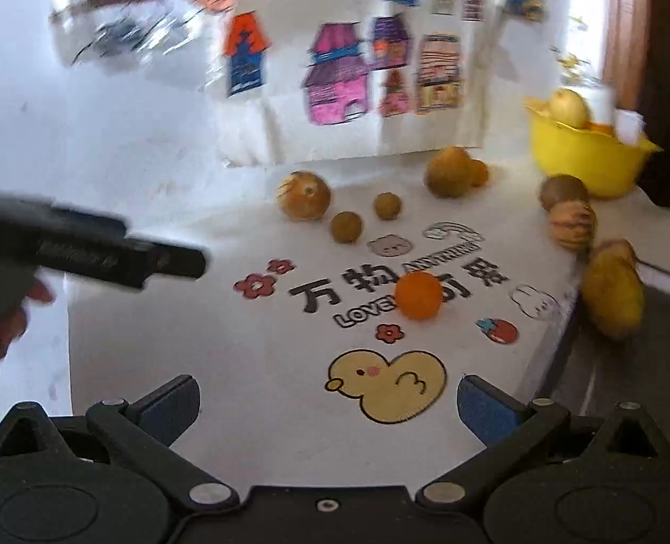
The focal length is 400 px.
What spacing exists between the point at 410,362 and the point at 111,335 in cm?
19.9

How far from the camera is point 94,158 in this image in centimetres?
30.4

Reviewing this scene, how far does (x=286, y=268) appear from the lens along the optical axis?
0.312 metres

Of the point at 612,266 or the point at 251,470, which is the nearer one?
the point at 251,470

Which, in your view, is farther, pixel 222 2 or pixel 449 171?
pixel 449 171

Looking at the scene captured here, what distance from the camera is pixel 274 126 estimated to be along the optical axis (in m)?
0.368

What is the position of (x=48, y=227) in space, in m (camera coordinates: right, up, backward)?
(-0.118, 0.020, -0.134)

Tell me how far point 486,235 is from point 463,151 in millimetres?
112

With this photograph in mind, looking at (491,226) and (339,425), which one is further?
(491,226)

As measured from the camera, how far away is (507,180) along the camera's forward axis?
1.606 ft

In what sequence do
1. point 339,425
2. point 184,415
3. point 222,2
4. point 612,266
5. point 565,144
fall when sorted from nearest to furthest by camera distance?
point 184,415 → point 339,425 → point 612,266 → point 222,2 → point 565,144

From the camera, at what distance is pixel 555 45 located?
480 mm

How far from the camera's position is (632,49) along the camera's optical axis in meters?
0.414

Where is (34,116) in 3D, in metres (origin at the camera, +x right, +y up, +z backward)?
(-0.257, 0.137, -0.253)

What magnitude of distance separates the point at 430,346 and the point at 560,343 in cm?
9.0

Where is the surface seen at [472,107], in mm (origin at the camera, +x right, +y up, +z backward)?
(183, 220, -481)

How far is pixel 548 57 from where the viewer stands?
1.632ft

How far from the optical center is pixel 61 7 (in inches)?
8.44

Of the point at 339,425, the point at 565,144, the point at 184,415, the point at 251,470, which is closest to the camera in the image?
the point at 184,415

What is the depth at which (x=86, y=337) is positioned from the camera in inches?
9.40

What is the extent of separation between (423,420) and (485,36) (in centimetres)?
47.5

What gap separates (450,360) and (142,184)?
30.7 cm

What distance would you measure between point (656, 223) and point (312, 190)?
46.2cm
